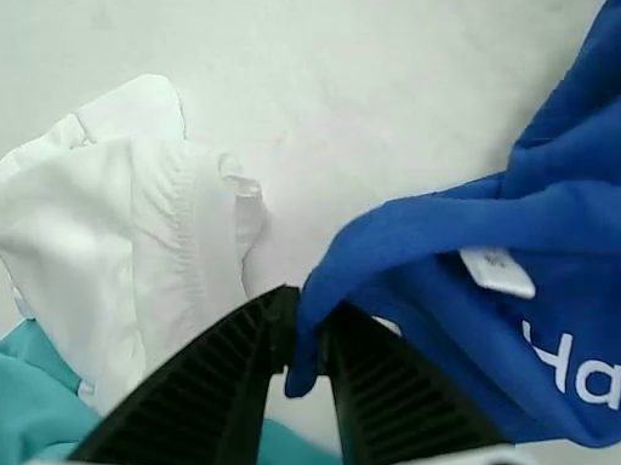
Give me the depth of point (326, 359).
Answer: 0.119 metres
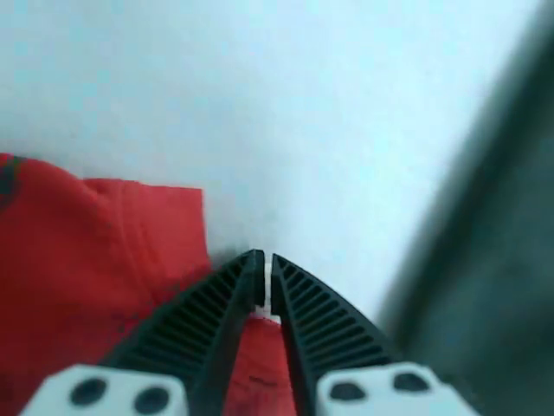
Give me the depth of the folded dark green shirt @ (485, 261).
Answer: 0.113 metres
